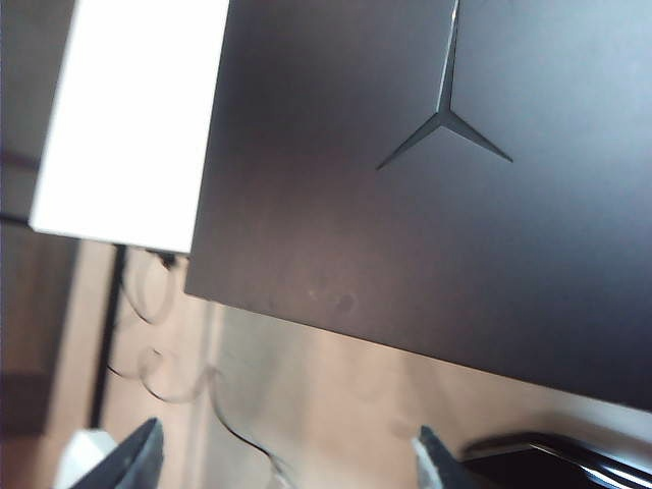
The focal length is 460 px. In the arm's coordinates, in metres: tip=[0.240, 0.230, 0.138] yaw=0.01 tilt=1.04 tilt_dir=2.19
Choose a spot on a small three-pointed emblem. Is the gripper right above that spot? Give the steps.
Small three-pointed emblem: at (443, 116)
Where the gripper would land: (494, 399)
Error right in the image ≈ -0.013 m
Error up in the image ≈ 0.110 m
Image right, in the arm's axes = (cos(yaw), sin(yaw)) = (cos(0.01), sin(0.01)) = (1.000, 0.010)
Image up, in the arm's axes = (-sin(yaw), cos(yaw)) = (-0.010, 1.000)
Move = error right × image right + error up × image up = -0.013 × (1.000, 0.010) + 0.110 × (-0.010, 1.000) = (-0.014, 0.110) m
Target = tip + move = (0.240, 0.230) + (-0.014, 0.110) = (0.226, 0.340) m
Distance to move = √((-0.014)² + 0.110²) = 0.111 m
Lined up (within 0.02 m)? 0.111 ≥ 0.02, so no
